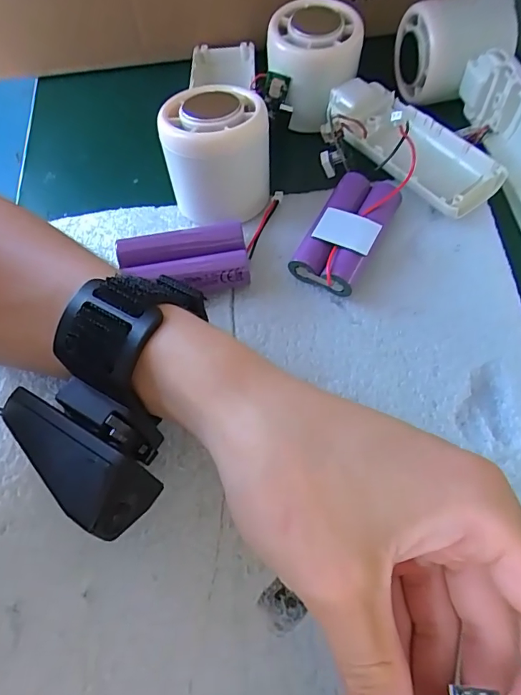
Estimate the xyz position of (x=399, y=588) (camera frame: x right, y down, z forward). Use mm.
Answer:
(48, 83, 161)

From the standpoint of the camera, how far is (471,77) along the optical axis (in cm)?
27.8

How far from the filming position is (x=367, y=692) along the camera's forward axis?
12.9 centimetres

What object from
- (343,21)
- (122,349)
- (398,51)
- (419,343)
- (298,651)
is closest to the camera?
(122,349)

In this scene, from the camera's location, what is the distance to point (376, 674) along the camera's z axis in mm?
128

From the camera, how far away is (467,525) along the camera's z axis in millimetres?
126

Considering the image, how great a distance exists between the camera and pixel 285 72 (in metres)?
0.274

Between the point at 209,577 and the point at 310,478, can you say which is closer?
the point at 310,478

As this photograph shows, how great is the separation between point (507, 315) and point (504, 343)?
0.050ft

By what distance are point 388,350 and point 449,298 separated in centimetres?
4.4

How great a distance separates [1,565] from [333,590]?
150 millimetres

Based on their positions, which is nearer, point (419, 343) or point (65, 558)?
point (65, 558)

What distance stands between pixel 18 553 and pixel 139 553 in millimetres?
51

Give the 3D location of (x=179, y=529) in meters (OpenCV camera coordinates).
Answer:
(-0.034, 0.077, 0.198)

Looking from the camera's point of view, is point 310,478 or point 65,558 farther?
point 65,558

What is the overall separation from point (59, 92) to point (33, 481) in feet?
0.959

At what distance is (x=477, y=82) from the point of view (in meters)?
0.272

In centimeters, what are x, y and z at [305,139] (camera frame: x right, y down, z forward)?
(2.9, -13.7, 30.8)

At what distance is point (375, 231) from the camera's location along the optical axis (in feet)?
0.773

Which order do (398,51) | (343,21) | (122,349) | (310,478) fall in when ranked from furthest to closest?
(398,51) > (343,21) > (122,349) > (310,478)

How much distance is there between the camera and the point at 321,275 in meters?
0.236

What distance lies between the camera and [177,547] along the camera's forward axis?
19.5cm

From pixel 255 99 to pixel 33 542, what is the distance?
0.232m
